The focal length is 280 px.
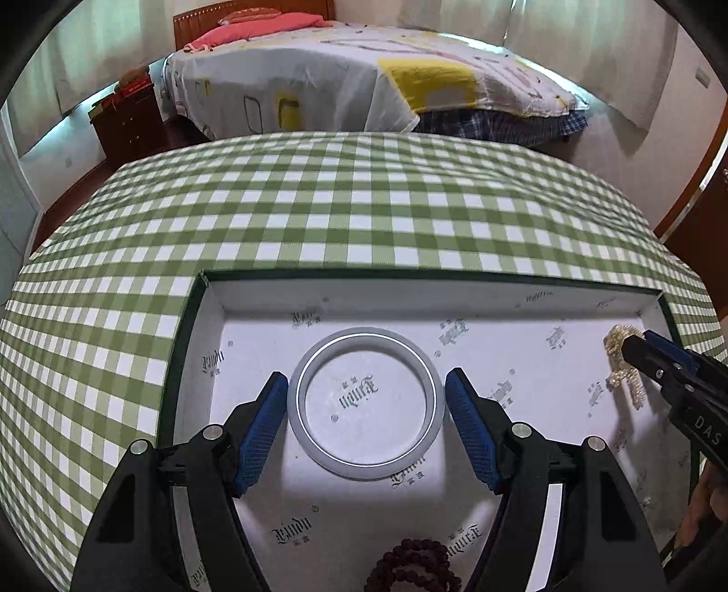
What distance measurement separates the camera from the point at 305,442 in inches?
4.33

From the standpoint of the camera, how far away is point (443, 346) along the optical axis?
0.461 feet

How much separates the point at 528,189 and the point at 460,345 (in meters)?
0.198

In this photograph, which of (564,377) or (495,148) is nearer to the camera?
(564,377)

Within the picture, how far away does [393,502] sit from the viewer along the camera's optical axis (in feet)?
0.331

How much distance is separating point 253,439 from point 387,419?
0.066 m

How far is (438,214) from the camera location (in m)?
0.193

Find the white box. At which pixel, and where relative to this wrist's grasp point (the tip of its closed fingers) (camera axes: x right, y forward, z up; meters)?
[501, 292], offset (0.070, 0.003, 0.041)

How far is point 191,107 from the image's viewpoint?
0.861 metres

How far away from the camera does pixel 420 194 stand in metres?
0.204

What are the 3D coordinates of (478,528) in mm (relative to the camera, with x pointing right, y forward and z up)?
(53, 93, -106)

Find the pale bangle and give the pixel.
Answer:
[366,403]

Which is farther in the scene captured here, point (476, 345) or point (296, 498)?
point (476, 345)

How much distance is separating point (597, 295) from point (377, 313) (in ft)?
0.485

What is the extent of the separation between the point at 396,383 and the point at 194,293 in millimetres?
104

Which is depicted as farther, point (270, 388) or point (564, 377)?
point (564, 377)

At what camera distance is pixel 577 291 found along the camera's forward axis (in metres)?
0.135

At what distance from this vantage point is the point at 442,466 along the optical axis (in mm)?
110

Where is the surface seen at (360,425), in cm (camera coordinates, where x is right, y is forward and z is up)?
(-0.3, 11.8, -5.5)
